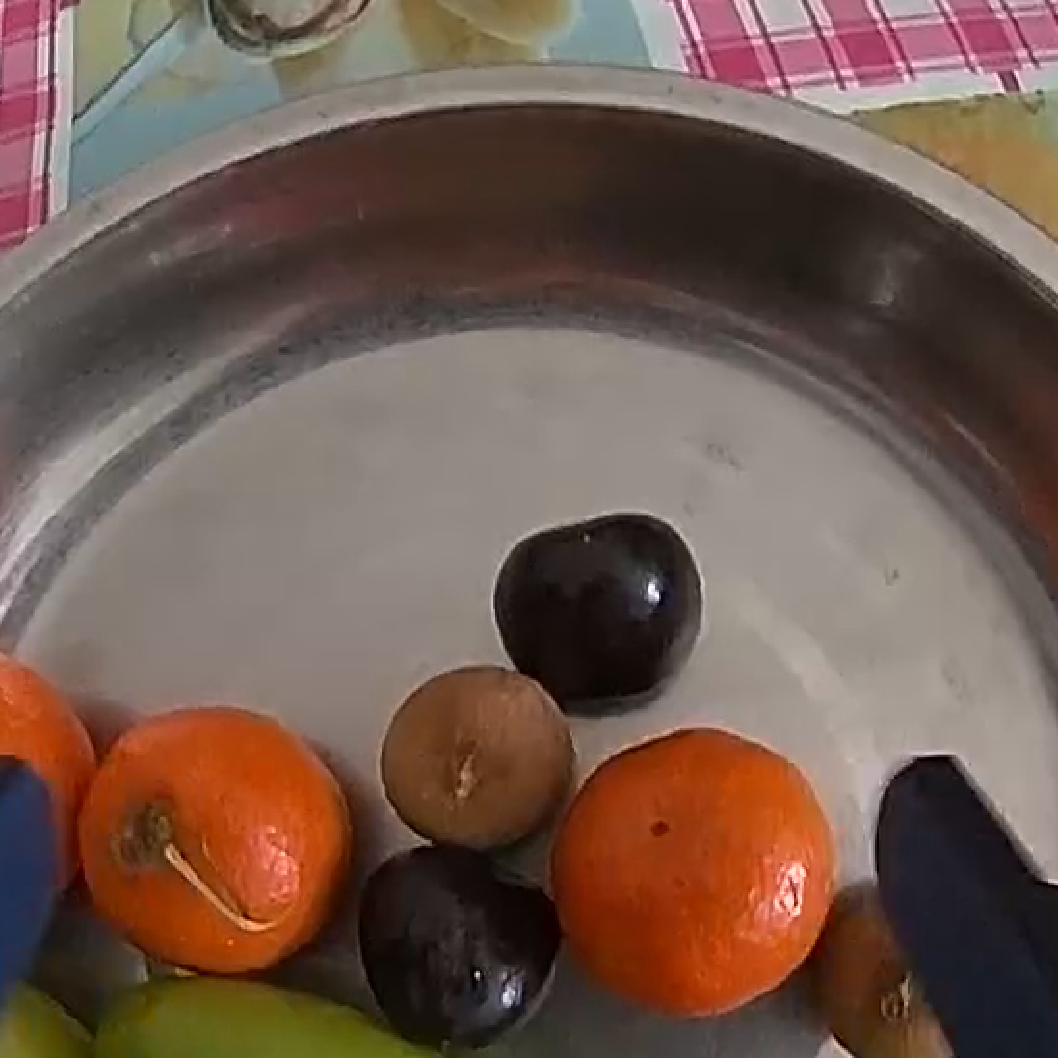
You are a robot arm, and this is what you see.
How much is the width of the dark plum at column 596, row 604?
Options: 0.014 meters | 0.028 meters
0.028 meters

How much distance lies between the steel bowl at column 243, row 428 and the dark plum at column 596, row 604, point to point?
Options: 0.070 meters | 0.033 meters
0.070 meters

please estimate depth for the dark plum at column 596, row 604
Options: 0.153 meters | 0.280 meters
0.153 meters

